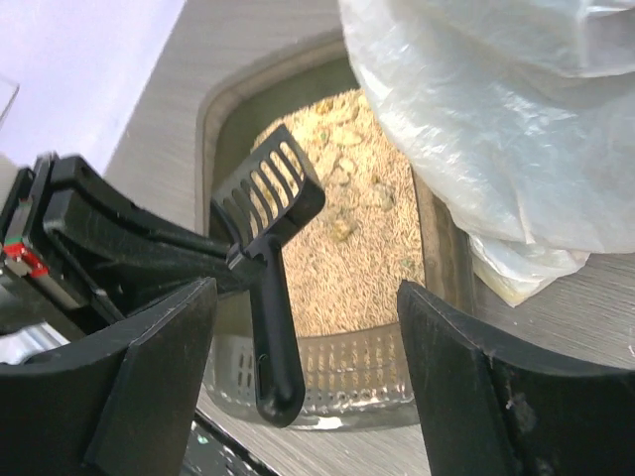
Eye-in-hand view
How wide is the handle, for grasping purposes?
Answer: The real width of the handle is roughly 1.9 centimeters.
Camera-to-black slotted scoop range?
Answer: Relative to the camera, the black slotted scoop sits at a depth of 29.6 centimeters.
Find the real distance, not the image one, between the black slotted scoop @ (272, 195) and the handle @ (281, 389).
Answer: Measured point to point, the black slotted scoop @ (272, 195) and the handle @ (281, 389) are 17.0 centimeters apart.
